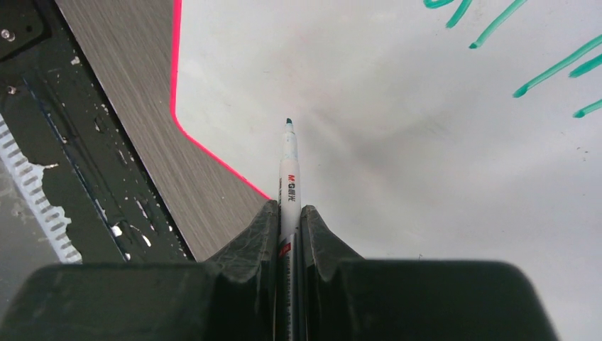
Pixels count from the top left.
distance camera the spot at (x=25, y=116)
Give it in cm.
Maybe 31.5 cm.
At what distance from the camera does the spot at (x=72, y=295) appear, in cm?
Estimated at 3.2 cm.
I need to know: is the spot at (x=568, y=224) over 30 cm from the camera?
Nope.
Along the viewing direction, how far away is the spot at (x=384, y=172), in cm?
I'd estimate 19.5 cm.
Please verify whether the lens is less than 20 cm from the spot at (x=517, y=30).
Yep.
